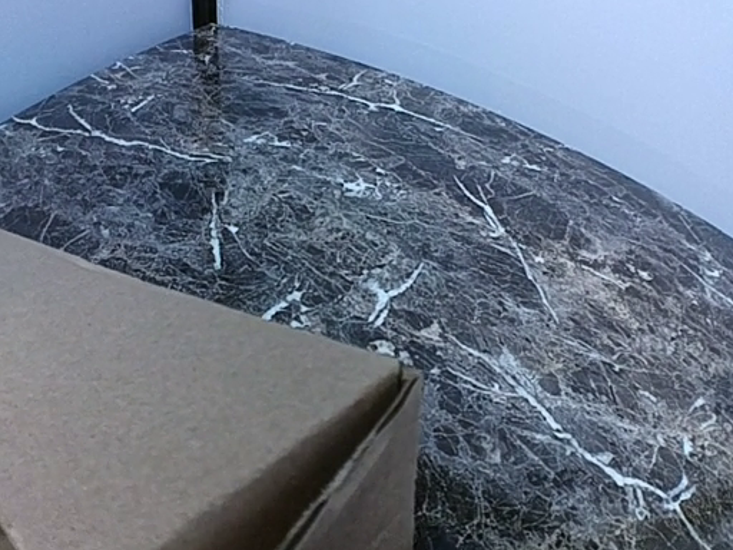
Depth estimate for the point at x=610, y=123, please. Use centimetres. 51.3 centimetres
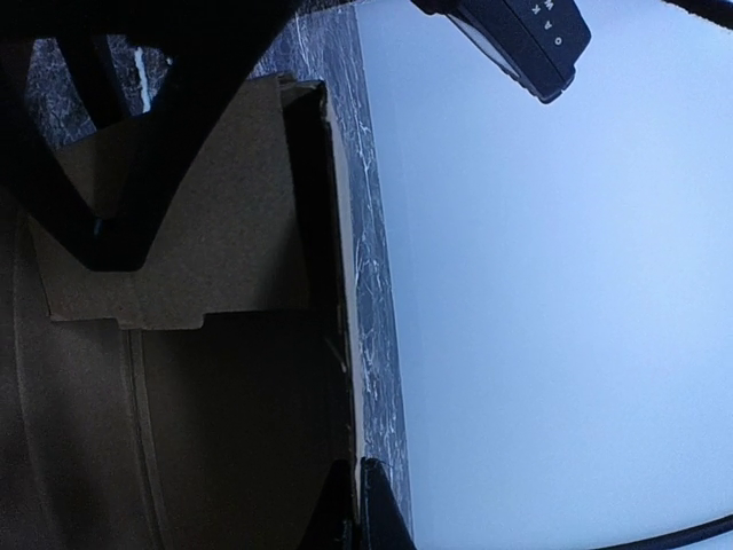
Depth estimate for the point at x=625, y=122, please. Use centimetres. 53.6 centimetres
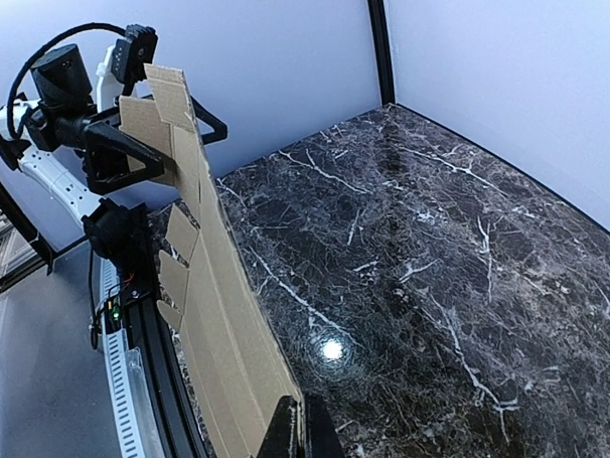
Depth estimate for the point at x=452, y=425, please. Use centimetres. 32.5 centimetres
